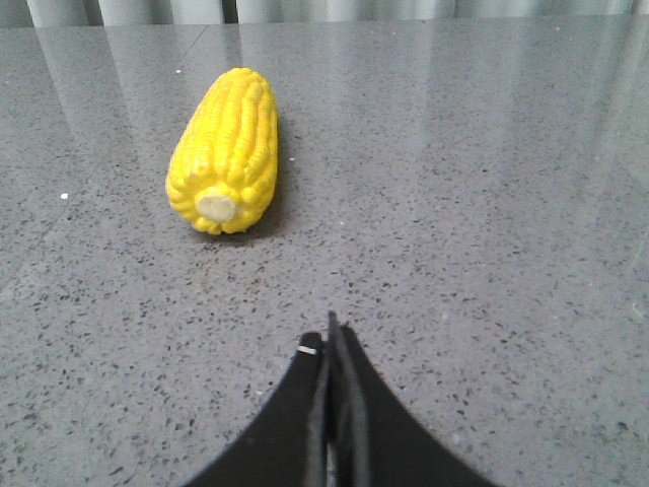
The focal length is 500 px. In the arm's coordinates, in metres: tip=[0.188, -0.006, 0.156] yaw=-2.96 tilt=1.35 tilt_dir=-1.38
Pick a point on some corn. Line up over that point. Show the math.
Corn: at (226, 150)
Where the gripper would land: below the image
Gap right in the image: about -0.047 m
Gap up in the image: about 0.129 m
Image right, in the arm's axes = (cos(yaw), sin(yaw)) = (cos(-2.96), sin(-2.96)) = (-0.984, -0.181)
Image up, in the arm's axes = (-sin(yaw), cos(yaw)) = (0.181, -0.984)
Move = gap right * image right + gap up * image up = -0.047 * (-0.984, -0.181) + 0.129 * (0.181, -0.984) = (0.070, -0.118) m
Goal = tip + move = (0.188, -0.006) + (0.070, -0.118) = (0.258, -0.124) m
Distance to move = sqrt(0.070^2 + (-0.118)^2) = 0.137 m
Lined up before the move (within 0.02 m)? 0.137 >= 0.02, so no
